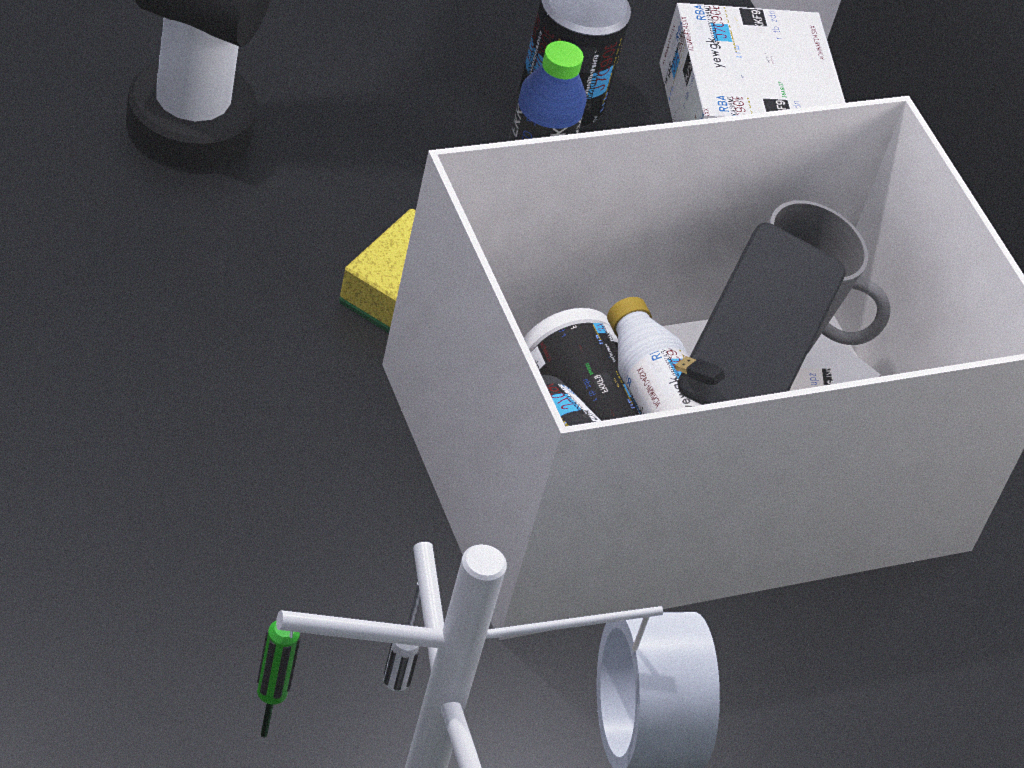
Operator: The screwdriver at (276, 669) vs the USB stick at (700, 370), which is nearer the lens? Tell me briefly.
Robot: The screwdriver, by the look of it.
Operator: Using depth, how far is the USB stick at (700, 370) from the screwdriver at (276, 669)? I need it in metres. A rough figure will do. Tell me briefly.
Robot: About 0.4 metres apart.
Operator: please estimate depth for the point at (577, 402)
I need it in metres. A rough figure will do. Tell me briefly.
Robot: 1.8 metres or so.
